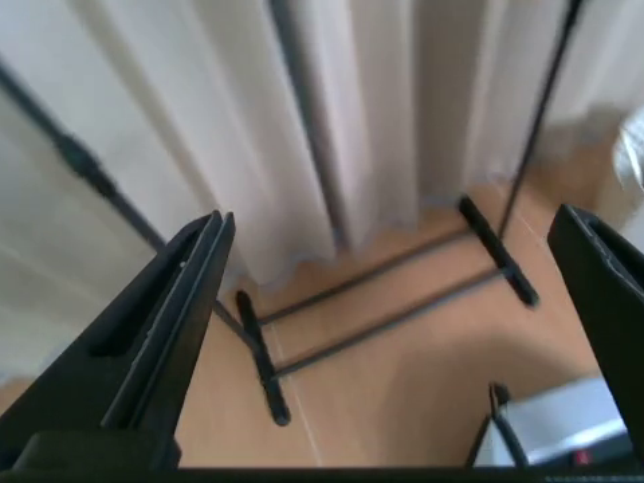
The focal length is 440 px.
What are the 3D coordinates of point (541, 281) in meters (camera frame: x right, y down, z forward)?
(0.632, 0.114, 1.219)

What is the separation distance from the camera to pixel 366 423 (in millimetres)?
1116

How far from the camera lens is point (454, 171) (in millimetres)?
1252

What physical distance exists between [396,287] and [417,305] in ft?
0.278

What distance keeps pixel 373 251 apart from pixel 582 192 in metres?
0.698

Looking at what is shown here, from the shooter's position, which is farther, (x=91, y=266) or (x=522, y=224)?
(x=522, y=224)

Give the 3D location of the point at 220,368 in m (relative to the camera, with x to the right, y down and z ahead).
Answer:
(-0.282, 0.355, 1.254)

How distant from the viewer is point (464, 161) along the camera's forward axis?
1204 millimetres

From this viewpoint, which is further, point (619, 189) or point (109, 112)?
point (619, 189)

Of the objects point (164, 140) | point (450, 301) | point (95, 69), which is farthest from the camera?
point (450, 301)

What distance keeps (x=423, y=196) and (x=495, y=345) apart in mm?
510

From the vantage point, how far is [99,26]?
2.070 feet

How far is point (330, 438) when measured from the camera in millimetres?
1111

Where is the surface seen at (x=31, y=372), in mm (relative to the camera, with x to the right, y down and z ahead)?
(-859, 389, 1366)

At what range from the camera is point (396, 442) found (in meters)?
1.080

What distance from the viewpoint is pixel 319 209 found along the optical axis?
1105 mm

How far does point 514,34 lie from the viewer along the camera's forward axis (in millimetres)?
968

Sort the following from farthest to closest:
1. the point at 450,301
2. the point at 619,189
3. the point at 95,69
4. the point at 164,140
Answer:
the point at 450,301
the point at 619,189
the point at 164,140
the point at 95,69

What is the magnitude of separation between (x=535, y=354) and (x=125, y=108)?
1.101 m

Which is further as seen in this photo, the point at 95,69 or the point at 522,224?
the point at 522,224

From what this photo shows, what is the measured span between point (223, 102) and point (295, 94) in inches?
5.40

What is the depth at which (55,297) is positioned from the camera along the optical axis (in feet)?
3.652

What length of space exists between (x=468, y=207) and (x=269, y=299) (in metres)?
0.681
